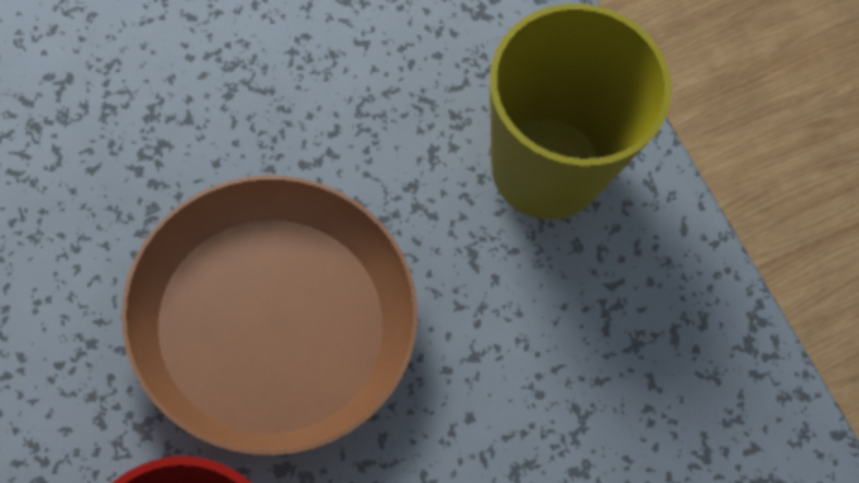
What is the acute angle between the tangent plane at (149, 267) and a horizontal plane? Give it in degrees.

59

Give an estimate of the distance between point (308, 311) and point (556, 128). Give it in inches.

6.1

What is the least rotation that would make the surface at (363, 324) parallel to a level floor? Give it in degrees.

0

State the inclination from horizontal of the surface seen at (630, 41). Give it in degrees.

81

